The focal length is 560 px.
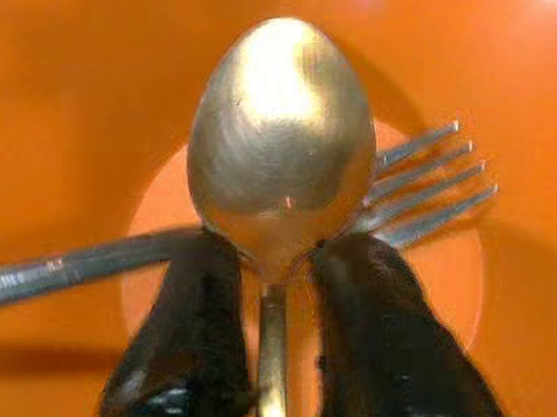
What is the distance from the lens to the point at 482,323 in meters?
0.138

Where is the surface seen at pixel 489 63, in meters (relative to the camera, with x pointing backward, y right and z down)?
(-0.136, 0.050, -0.035)

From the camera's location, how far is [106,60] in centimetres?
13.4

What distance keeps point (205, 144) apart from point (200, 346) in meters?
0.056

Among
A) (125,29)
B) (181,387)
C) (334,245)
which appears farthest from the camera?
(125,29)

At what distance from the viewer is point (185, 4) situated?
13.5cm

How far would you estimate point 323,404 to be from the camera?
77 millimetres

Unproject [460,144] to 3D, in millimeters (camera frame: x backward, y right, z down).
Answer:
(-141, 45, -16)

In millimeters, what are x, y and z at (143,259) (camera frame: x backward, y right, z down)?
(-119, -30, 11)

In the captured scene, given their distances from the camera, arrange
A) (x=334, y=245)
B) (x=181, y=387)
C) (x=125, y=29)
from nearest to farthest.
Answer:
(x=181, y=387) → (x=334, y=245) → (x=125, y=29)

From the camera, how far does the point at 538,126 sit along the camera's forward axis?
0.134m

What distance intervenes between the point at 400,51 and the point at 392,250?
6.9cm

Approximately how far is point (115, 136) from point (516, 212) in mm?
101

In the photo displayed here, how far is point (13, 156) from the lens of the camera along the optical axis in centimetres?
12.5

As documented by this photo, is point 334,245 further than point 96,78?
No

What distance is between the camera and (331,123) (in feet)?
0.373

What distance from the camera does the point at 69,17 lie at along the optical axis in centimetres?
12.6

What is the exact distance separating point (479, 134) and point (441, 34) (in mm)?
26

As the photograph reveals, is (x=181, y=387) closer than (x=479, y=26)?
Yes

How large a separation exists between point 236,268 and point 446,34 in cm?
8.5

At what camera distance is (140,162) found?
146mm

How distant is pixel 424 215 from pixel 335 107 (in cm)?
4.2
